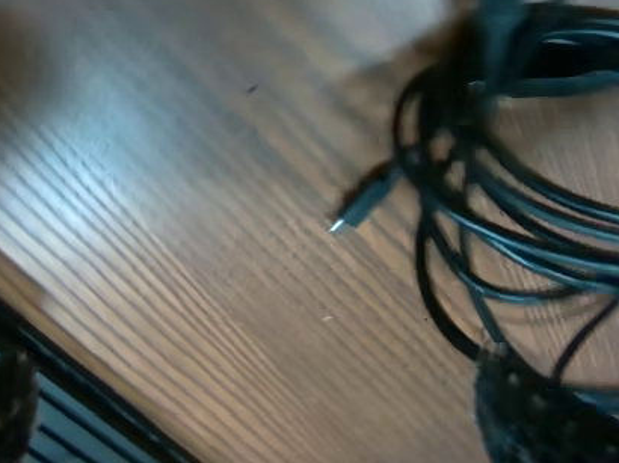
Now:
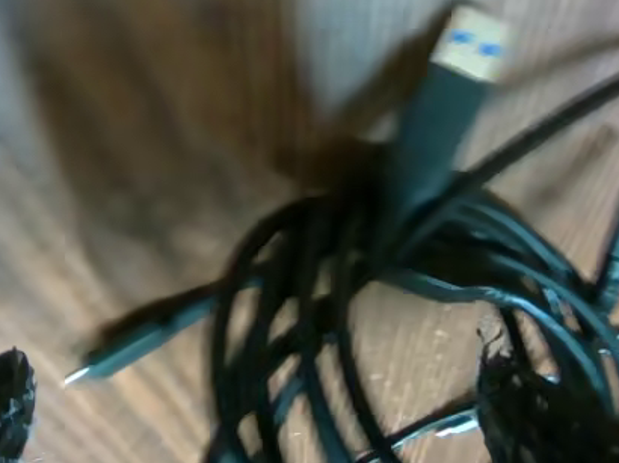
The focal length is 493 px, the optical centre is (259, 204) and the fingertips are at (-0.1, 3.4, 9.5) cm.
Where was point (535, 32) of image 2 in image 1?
out of view
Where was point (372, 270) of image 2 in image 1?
[493, 89]
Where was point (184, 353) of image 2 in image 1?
[404, 206]
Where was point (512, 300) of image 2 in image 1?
out of view
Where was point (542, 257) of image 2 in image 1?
out of view
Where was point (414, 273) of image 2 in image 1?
[527, 80]
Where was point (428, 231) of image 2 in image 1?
[532, 48]
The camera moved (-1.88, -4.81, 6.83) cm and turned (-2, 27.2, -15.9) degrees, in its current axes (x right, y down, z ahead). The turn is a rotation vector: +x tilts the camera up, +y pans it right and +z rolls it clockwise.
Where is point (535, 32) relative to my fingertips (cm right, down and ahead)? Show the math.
Match in image 1: out of view, so can't triangulate
Estimated depth ≈ 11.0 cm
Right of the camera = (x - centre x) * depth / focal length = (535 - 259) * 11.0 / 493 = 6.2 cm
Down from the camera = (y - centre y) * depth / focal length = (32 - 204) * 11.0 / 493 = -3.8 cm
Offset = (right, down, depth) - fingertips = (6.2, -3.8, 11.0) - (-0.1, 3.4, 9.5) = (6.3, -7.2, 1.5) cm
Between the fingers? no
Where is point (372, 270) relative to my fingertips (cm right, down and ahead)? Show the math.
Match in image 1: (493, 89)
Lens distortion: small
Without the rotation = (493, 89) rotated by (2, -27.2, 15.9) degrees = (269, 115)
Parallax in y = 115 - 270 = -155 px
Pixels from centre = 115 - 204 = -89 px
Depth = (focal length * move down - pixels from centre * move ahead) / parallax = (493 * (-4.81) - (-89) * 6.83) / (-155) = (-2371.33 - (-607.87)) / (-155) = -1763.46 / (-155) = 11.4 cm
Right of the camera = (x - centre x) * depth / focal length = (372 - 259) * 11.4 / 493 = 2.6 cm
Down from the camera = (y - centre y) * depth / focal length = (270 - 204) * 11.4 / 493 = 1.5 cm
Offset = (right, down, depth) - fingertips = (2.6, 1.5, 11.4) - (-0.1, 3.4, 9.5) = (2.7, -1.9, 1.9) cm
Between the fingers? no
